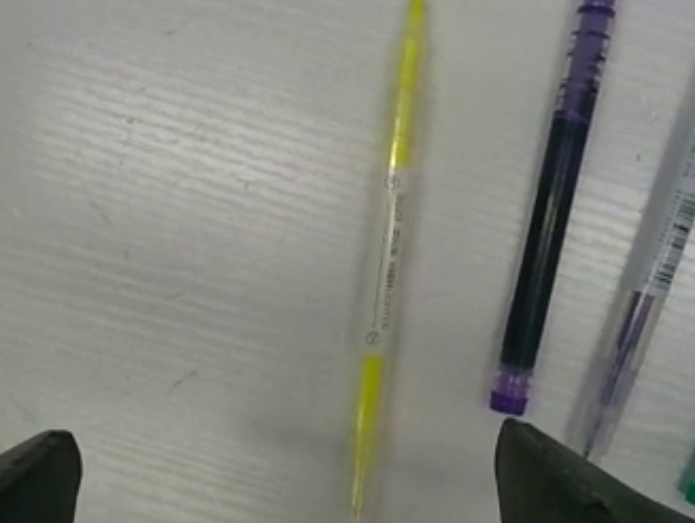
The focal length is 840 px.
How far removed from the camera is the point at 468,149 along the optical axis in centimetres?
22.1

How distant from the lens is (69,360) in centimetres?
22.9

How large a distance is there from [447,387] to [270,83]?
0.092m

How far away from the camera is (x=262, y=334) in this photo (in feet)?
0.738

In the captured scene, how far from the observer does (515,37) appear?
220mm

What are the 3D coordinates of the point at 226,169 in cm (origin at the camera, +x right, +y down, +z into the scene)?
(-3.2, -2.4, 22.5)

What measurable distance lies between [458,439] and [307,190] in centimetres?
7.7

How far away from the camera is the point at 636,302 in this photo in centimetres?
21.4

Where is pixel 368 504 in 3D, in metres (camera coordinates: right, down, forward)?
(0.006, 0.066, 0.223)

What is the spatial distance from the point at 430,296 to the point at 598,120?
0.061m

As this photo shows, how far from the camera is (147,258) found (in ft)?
0.746

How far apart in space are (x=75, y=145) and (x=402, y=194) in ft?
0.294

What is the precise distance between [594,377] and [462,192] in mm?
59

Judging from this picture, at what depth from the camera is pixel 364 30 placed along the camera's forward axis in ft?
0.730

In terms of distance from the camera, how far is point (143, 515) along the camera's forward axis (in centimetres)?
22.8

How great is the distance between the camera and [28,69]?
229mm

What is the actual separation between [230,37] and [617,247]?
0.114 m

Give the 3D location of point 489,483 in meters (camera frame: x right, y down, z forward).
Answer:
(0.038, 0.059, 0.221)
